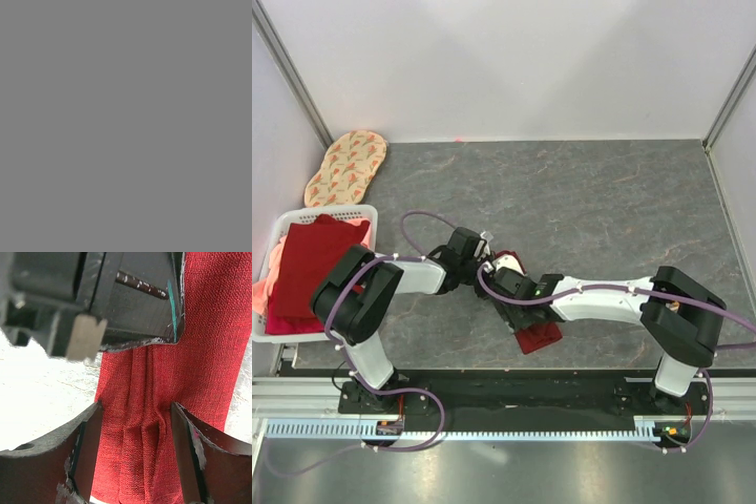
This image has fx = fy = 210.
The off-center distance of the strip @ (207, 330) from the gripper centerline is 1.8 inches right.
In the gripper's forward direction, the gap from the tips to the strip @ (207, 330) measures 1.0 inches.
